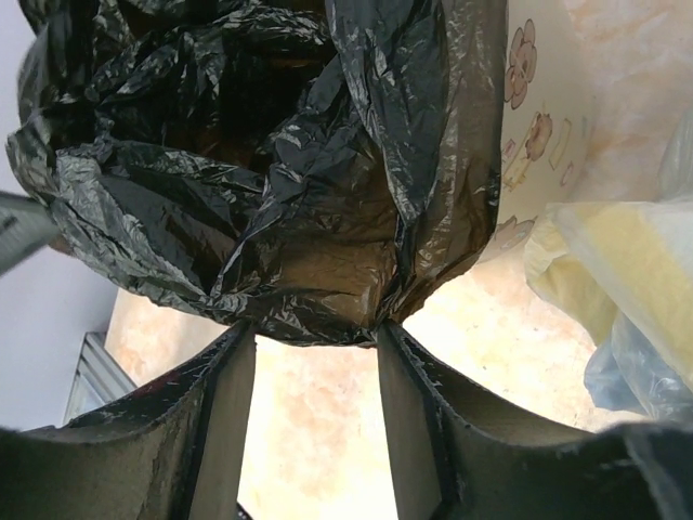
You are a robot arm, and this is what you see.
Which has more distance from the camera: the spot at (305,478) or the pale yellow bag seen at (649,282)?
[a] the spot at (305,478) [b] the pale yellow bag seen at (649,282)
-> [a]
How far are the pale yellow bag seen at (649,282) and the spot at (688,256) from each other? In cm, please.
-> 0.9 cm.
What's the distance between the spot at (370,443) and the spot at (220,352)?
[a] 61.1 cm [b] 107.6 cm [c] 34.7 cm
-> [c]
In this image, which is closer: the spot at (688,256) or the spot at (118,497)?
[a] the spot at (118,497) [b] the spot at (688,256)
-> [a]
